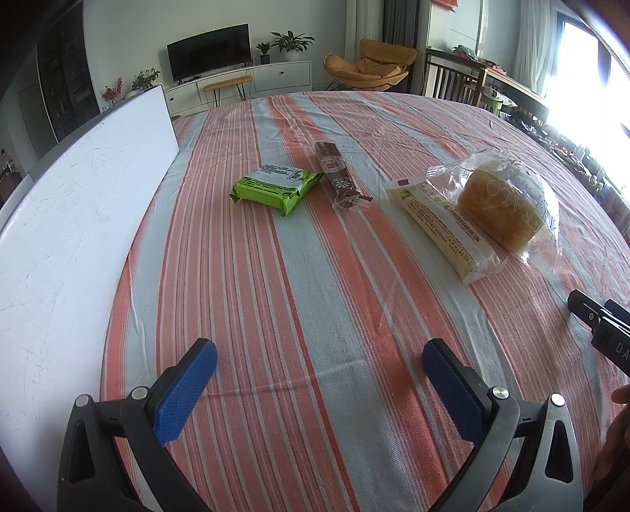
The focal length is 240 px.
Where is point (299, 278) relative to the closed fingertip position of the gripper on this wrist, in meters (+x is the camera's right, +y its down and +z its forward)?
(-0.010, -0.030, 0.005)

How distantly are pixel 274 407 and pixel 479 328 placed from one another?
0.386ft

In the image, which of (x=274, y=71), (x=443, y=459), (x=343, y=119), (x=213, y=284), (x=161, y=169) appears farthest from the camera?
(x=274, y=71)

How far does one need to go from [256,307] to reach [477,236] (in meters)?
0.145

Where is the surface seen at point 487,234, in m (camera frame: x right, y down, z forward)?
(0.136, -0.029, 0.159)

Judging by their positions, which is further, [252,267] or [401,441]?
[252,267]

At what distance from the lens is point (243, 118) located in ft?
1.003

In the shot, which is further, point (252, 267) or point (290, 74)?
point (290, 74)

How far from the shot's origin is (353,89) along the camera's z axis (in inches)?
60.09

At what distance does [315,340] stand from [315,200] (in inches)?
4.19

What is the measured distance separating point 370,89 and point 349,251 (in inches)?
76.71

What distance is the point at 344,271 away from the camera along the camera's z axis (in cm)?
13.9

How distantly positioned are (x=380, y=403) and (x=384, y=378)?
0.040ft

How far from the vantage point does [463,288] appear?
0.429 feet

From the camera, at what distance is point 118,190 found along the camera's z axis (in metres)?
0.126

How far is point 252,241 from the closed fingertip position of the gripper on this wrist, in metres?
0.072

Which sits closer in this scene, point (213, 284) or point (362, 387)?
point (362, 387)

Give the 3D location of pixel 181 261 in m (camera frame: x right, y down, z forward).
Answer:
(-0.092, -0.006, 0.144)

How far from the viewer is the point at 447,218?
0.476 feet

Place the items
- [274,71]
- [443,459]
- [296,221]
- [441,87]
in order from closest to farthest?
[443,459]
[296,221]
[441,87]
[274,71]

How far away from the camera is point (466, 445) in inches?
3.06

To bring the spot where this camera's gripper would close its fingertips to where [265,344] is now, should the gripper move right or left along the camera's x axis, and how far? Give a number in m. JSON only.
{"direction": "left", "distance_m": 0.026}

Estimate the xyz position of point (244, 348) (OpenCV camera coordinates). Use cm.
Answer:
(-3.7, 3.9, 11.2)

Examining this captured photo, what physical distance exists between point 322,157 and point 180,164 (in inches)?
6.62

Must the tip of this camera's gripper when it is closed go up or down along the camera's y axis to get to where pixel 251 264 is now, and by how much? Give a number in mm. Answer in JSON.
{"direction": "up", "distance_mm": 38}

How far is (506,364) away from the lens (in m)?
0.100

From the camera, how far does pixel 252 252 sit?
0.484 feet
